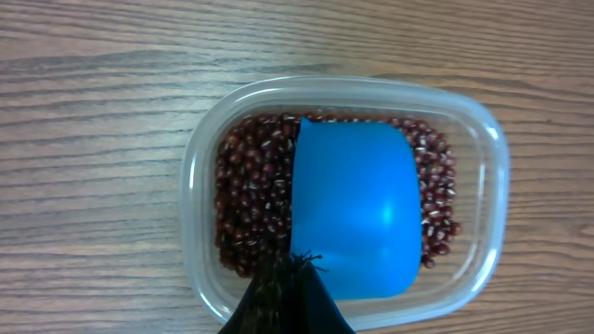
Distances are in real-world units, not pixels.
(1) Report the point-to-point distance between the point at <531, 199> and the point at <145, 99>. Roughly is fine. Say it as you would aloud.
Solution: Thirty centimetres
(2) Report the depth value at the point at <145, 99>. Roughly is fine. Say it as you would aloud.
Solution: Eighteen centimetres
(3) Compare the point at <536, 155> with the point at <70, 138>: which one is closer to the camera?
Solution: The point at <70, 138>
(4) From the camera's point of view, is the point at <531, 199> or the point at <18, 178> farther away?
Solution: The point at <531, 199>
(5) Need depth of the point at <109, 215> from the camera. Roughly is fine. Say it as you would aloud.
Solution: Eighteen centimetres
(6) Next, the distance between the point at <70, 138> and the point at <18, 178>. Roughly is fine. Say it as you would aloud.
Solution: Four centimetres
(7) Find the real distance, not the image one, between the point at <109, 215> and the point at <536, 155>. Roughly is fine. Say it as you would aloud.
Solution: Thirty-two centimetres
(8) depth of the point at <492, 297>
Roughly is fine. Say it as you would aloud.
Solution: Twenty-five centimetres
